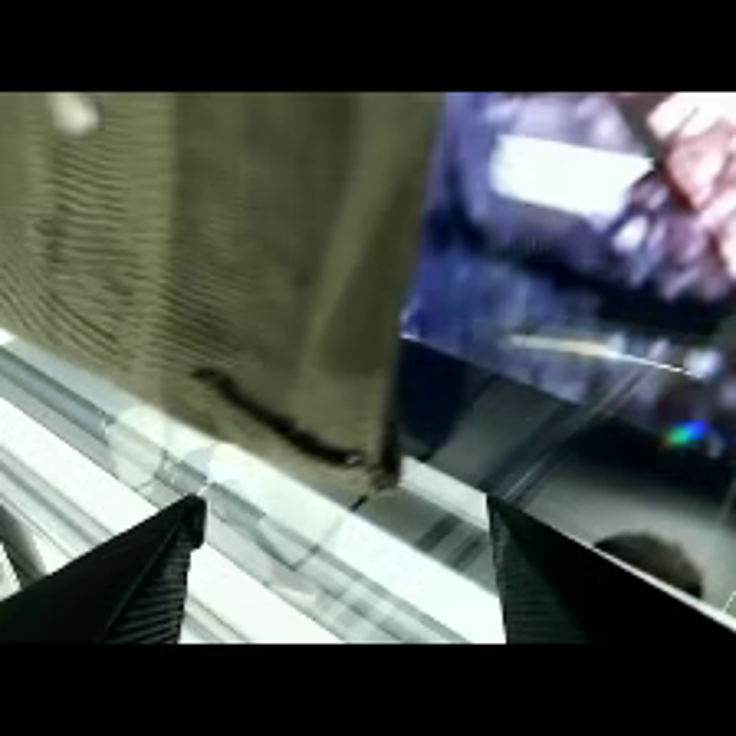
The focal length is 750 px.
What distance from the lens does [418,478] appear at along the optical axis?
22.8 cm

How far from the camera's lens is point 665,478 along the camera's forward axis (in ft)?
0.563

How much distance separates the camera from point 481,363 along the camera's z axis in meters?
0.192

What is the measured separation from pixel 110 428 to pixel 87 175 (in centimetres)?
17.3

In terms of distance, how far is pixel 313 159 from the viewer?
0.501ft

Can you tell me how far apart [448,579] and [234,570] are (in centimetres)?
11.6

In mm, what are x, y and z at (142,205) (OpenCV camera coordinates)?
(-47, -54, 199)

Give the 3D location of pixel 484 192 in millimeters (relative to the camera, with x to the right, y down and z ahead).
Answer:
(37, -48, 167)

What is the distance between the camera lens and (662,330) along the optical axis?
15.5 cm

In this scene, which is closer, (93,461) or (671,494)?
(671,494)

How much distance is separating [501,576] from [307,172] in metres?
0.106

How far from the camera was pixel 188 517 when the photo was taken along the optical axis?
0.553 ft

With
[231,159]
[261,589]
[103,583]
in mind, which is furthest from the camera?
[261,589]

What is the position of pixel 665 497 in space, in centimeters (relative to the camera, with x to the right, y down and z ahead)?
(8.0, 2.0, 17.4)

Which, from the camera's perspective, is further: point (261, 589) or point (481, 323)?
point (261, 589)

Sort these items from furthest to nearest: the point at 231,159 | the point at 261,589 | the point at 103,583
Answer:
the point at 261,589 → the point at 231,159 → the point at 103,583

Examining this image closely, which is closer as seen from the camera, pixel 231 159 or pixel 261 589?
pixel 231 159

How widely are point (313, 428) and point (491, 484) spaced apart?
6.1 cm

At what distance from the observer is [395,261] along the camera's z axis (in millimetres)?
149

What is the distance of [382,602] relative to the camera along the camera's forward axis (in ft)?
0.869

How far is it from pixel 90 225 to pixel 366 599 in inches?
6.17

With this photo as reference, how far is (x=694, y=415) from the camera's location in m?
0.160

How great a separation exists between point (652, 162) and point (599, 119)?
0.042 ft
